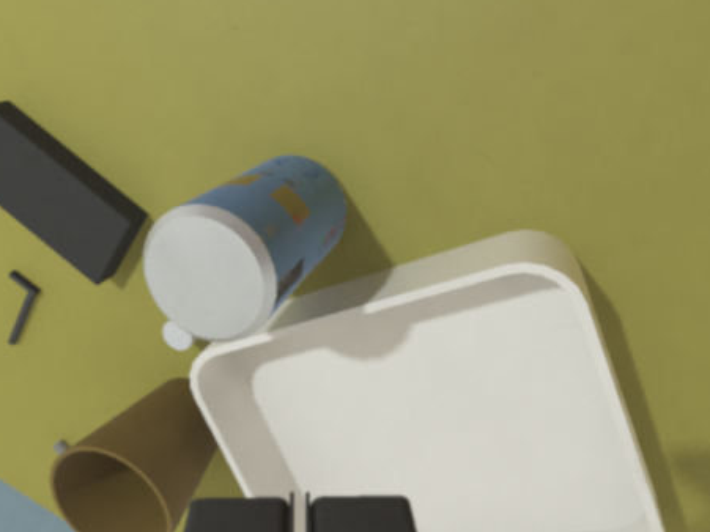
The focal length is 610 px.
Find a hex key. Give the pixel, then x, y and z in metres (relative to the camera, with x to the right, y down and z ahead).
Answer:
[25, 304], at (-0.256, 0.030, 0.452)

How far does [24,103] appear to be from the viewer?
0.397m

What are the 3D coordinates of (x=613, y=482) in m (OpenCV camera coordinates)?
(0.156, 0.132, 0.380)

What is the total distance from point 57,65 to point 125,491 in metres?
0.292

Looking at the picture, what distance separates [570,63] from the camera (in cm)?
31.0

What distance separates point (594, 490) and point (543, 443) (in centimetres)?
4.3

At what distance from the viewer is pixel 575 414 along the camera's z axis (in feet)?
1.217

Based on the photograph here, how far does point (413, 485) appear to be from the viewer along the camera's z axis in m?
0.420

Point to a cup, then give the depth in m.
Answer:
(118, 493), 0.409 m

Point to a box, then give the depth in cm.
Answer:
[52,191], 38.9 cm

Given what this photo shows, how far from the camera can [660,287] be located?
336 millimetres

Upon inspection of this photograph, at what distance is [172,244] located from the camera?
0.260m

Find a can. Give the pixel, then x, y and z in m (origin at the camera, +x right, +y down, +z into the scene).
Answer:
[243, 247], at (-0.047, -0.007, 0.252)

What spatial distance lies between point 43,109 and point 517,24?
11.85 inches

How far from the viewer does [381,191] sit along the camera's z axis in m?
0.356

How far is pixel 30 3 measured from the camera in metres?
0.371

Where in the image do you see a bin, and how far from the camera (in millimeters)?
(452, 422), 395 millimeters

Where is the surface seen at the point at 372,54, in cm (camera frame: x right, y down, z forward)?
(0.9, -11.3, 33.1)
